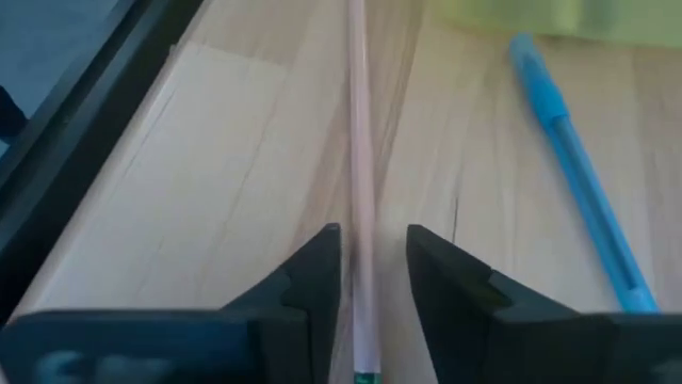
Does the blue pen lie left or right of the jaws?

right

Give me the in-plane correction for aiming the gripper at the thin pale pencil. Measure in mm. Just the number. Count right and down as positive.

[-4, -24]

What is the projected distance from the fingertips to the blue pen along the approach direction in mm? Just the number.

21

